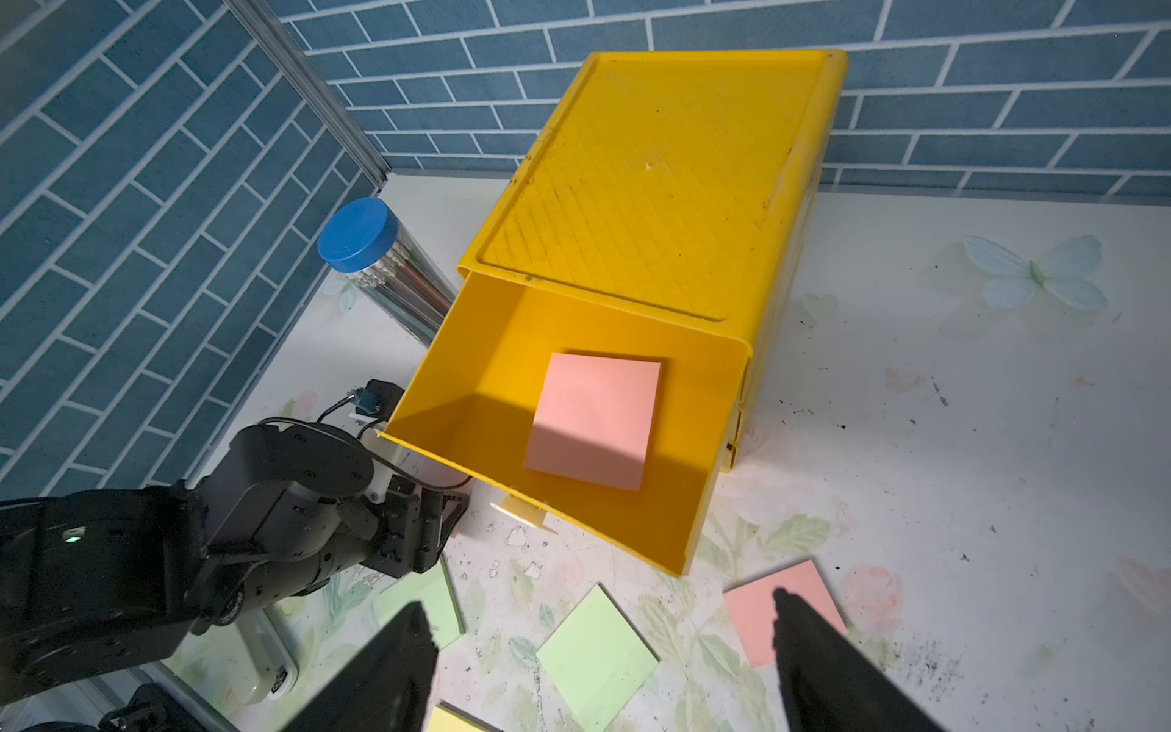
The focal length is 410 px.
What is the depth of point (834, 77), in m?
0.254
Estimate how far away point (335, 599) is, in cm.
43.4
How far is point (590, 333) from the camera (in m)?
0.292
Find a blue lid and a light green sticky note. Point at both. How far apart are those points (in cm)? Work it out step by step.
Blue lid: pixel (360, 235), depth: about 34.0 cm
Light green sticky note: pixel (595, 657), depth: about 35.1 cm
Difference in the image plane: about 38.5 cm
Depth difference = 35.1 - 34.0 = 1.1 cm
Total distance = sqrt(difference in the image plane^2 + depth difference^2) = sqrt(38.5^2 + 1.1^2) = 38.5 cm
